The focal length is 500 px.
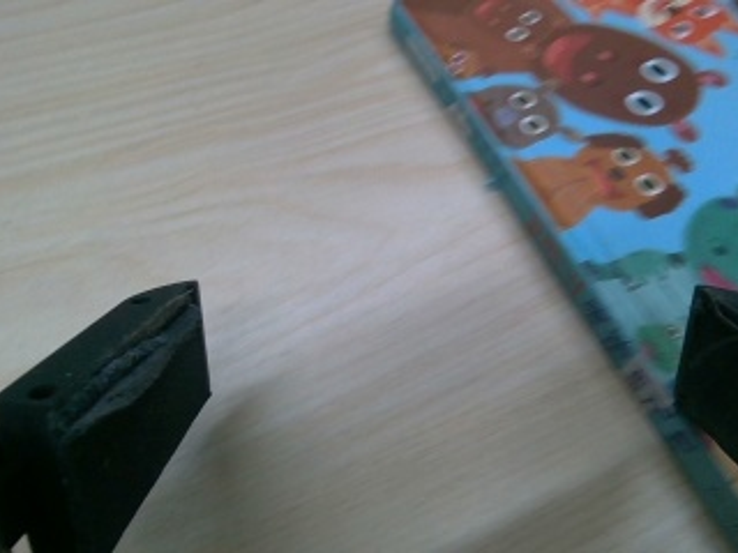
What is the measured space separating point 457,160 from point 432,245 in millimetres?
30

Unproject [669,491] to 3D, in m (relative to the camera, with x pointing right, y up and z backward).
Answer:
(0.061, -0.044, -0.097)

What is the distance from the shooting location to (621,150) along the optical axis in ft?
0.386

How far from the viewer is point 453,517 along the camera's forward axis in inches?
3.76

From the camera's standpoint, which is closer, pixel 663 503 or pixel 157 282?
pixel 663 503

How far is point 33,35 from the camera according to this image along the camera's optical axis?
0.170 metres

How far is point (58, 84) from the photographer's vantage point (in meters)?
0.158

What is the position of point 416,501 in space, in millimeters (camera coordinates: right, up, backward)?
(9, -44, -97)

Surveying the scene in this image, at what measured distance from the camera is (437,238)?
127mm

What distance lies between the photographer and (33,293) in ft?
0.398

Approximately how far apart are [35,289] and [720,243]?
0.505 feet

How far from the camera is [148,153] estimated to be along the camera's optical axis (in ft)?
0.470

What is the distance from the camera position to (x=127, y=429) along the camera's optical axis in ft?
0.222

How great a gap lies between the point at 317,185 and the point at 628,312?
8.3 centimetres

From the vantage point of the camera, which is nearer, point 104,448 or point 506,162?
point 104,448
